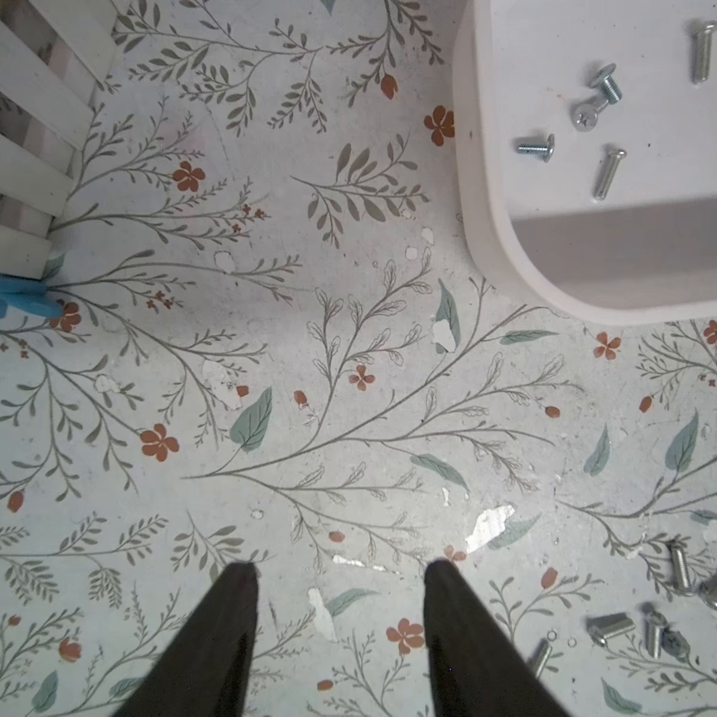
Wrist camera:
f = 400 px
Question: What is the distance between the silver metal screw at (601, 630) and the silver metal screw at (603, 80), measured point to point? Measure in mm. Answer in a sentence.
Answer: The distance separating the silver metal screw at (601, 630) and the silver metal screw at (603, 80) is roughly 262 mm.

